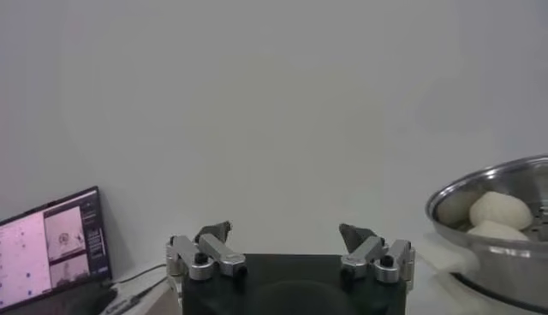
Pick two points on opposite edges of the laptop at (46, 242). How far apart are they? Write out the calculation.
Real span ~ 25.7 cm
Edge pixels: (36, 208), (62, 291)
Span in the image = sqrt((62 - 36)**2 + (291 - 208)**2) = 87 px
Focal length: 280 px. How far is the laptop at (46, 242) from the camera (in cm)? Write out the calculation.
Distance = focal length * real span / span in the image = 280 * 25.7 / 87 = 82.7 cm
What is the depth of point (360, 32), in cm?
66.7
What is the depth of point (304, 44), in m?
0.69
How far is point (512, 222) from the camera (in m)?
0.41
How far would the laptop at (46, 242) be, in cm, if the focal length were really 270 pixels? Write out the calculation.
Distance = focal length * real span / span in the image = 270 * 25.7 / 87 = 79.8 cm
